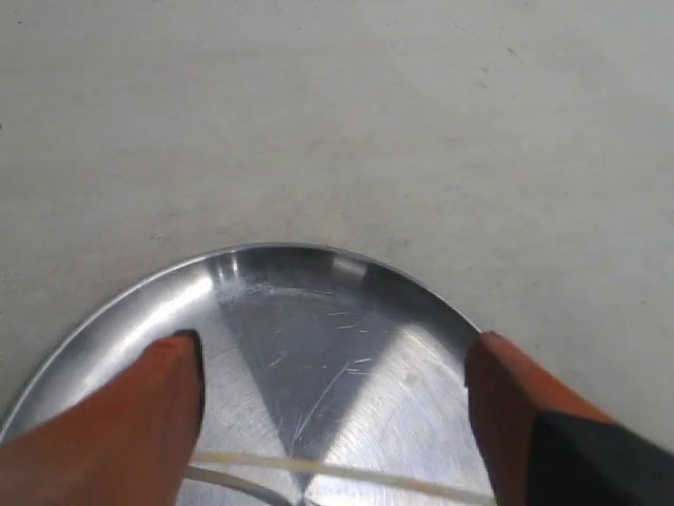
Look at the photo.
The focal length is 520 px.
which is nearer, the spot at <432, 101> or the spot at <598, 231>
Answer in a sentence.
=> Out of the spot at <432, 101> and the spot at <598, 231>, closest to the camera is the spot at <598, 231>.
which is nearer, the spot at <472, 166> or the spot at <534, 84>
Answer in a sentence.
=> Out of the spot at <472, 166> and the spot at <534, 84>, closest to the camera is the spot at <472, 166>.
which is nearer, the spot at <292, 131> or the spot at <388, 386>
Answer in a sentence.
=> Out of the spot at <292, 131> and the spot at <388, 386>, closest to the camera is the spot at <388, 386>.
